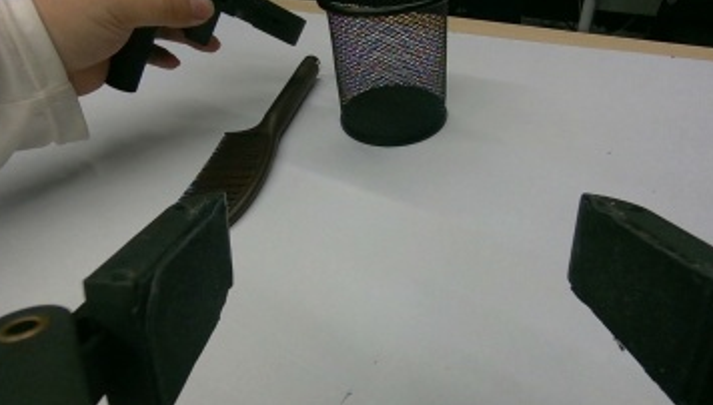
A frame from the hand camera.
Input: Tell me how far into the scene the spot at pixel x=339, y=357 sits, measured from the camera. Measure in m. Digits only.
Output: 0.199
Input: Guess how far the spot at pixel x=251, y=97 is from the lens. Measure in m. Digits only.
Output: 0.395
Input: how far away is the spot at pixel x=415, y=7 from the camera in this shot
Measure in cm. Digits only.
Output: 24.7
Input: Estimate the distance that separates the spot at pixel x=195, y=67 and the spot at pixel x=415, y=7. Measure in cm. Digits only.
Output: 29.5
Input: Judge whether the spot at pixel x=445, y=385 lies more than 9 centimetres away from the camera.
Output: yes
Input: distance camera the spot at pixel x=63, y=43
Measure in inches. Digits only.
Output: 10.4
